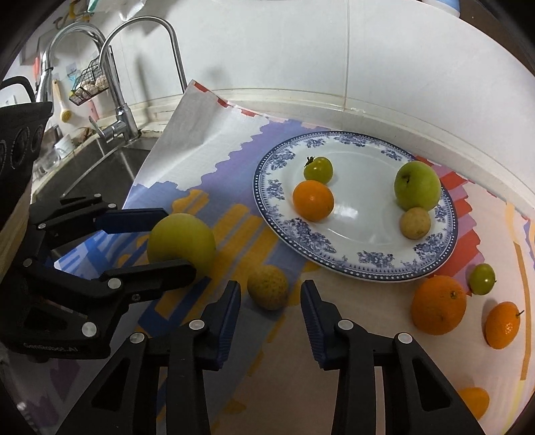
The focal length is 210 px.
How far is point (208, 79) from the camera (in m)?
0.301
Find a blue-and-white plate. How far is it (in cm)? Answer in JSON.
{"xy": [375, 264], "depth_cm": 12.7}
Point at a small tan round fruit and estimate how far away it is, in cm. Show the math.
Location: (268, 287)
Edges: (247, 286), (288, 289)
Span in the image = √((288 − 247)² + (289 − 286)²) = 41 px
Actual span ≈ 2.4 cm
Distance = focal length × actual span / span in the image = 210 × 2.4 / 41 = 12.3 cm
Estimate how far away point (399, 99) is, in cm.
19.2
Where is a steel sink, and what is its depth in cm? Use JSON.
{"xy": [97, 174], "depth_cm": 32.8}
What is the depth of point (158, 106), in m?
0.394
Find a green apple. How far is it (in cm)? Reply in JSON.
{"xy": [417, 185], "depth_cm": 13.9}
